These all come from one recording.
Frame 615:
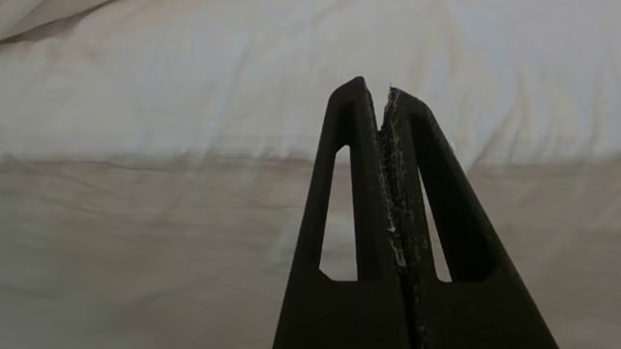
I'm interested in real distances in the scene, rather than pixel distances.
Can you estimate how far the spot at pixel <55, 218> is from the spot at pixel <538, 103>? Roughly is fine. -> 32 cm
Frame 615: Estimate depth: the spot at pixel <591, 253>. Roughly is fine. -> 37 cm
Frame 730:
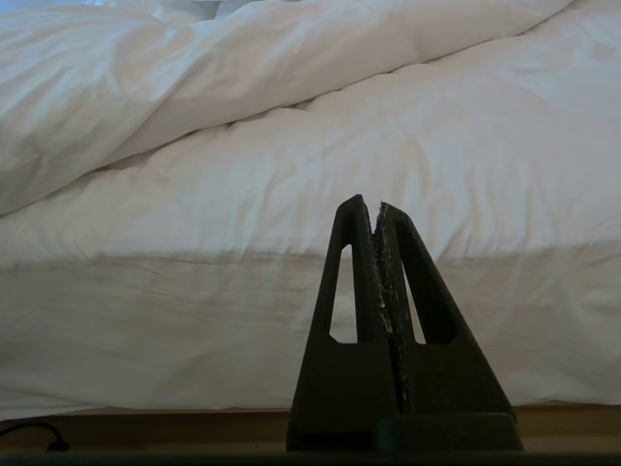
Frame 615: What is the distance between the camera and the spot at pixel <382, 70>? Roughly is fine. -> 36 cm
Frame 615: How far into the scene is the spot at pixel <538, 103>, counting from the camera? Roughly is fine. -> 35 cm
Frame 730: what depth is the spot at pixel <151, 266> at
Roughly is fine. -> 38 cm
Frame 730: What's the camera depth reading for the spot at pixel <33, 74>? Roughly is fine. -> 36 cm
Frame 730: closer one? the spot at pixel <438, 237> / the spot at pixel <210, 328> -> The spot at pixel <438, 237>
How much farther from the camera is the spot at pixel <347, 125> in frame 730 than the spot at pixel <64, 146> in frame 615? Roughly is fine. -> 6 cm
